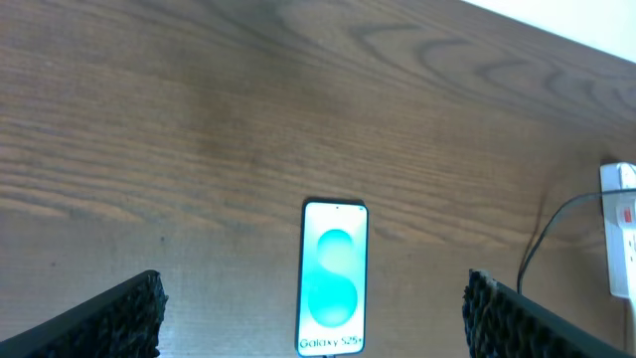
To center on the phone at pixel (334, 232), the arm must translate right.
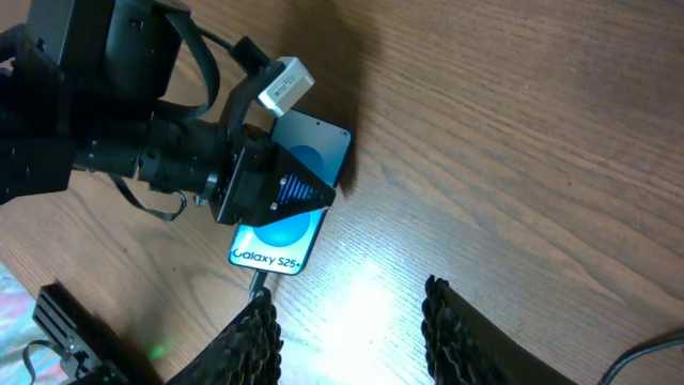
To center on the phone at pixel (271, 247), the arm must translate left.
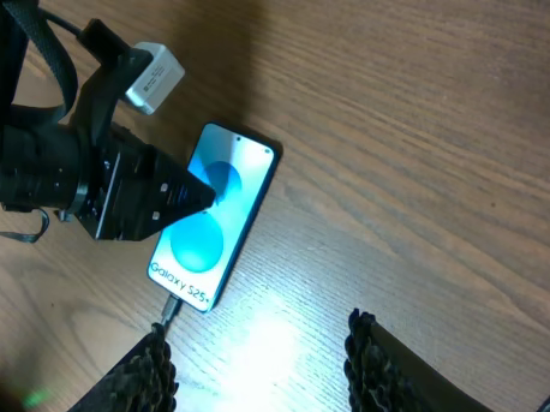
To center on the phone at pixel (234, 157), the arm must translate left.
